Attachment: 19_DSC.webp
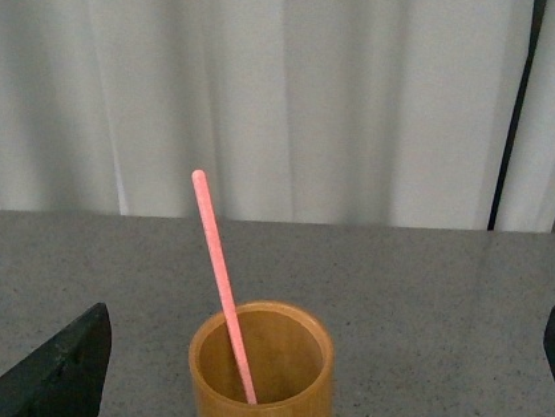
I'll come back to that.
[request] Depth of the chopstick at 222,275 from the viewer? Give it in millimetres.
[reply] 305 mm
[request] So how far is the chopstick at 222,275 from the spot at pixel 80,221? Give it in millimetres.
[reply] 401 mm
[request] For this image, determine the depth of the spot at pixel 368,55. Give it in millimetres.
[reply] 560 mm
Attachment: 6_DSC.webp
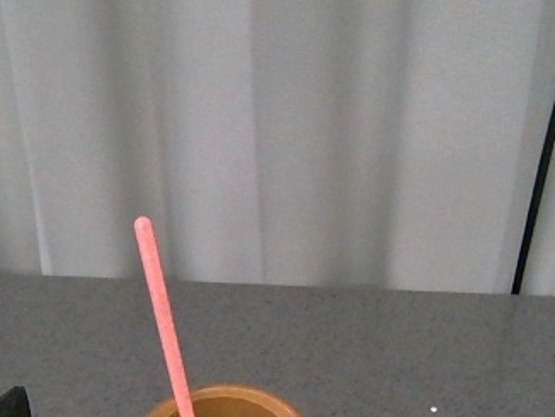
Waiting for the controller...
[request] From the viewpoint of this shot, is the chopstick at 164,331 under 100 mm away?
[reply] no
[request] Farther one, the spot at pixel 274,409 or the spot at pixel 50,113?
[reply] the spot at pixel 50,113
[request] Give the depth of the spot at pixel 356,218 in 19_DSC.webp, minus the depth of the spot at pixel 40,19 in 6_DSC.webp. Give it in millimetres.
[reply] 127 mm
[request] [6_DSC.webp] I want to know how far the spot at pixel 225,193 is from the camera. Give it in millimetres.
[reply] 596 mm
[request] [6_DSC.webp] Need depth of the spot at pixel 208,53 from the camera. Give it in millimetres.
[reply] 540 mm
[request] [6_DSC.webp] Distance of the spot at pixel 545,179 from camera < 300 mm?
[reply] no
